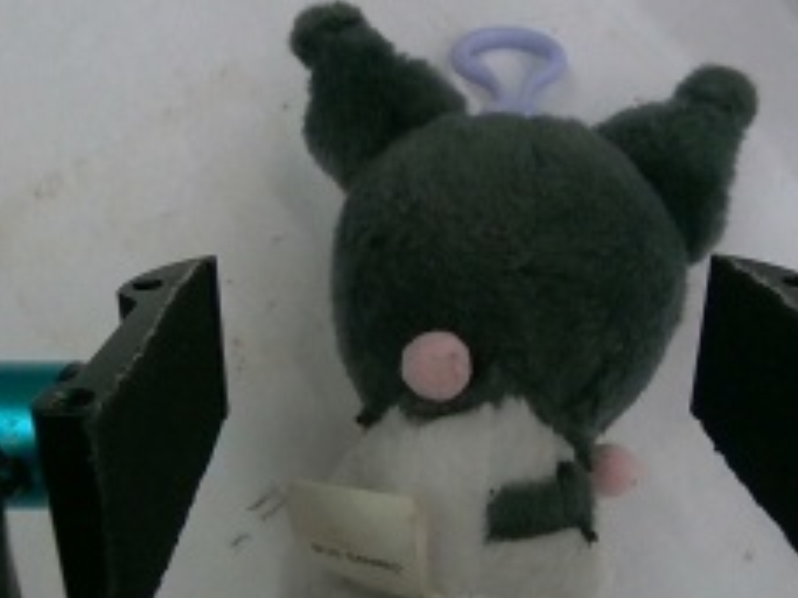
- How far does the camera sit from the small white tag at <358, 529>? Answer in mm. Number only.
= 78
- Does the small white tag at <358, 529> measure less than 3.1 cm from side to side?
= Yep.
